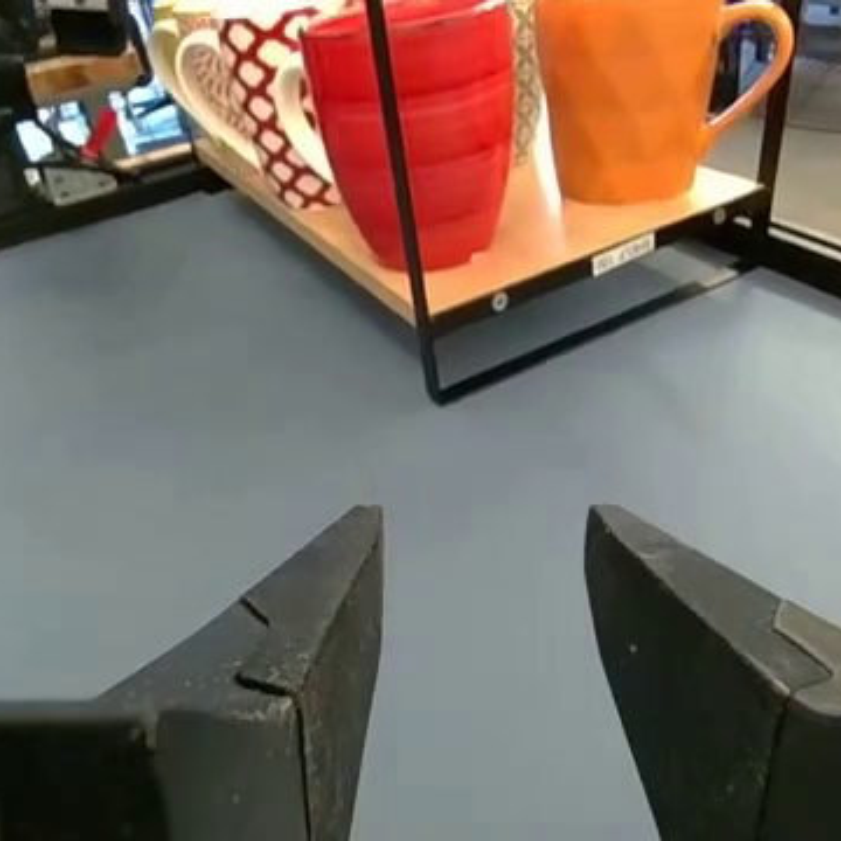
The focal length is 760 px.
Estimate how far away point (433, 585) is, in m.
0.253
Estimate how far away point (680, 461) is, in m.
0.286
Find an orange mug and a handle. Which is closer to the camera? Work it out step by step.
Orange mug: pixel (629, 50), depth ≈ 32.8 cm
Handle: pixel (286, 103), depth ≈ 38.3 cm
Compare the depths: 32.8 < 38.3
Answer: orange mug
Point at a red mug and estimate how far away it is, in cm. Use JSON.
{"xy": [447, 33], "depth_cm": 27.6}
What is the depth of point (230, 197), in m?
0.627
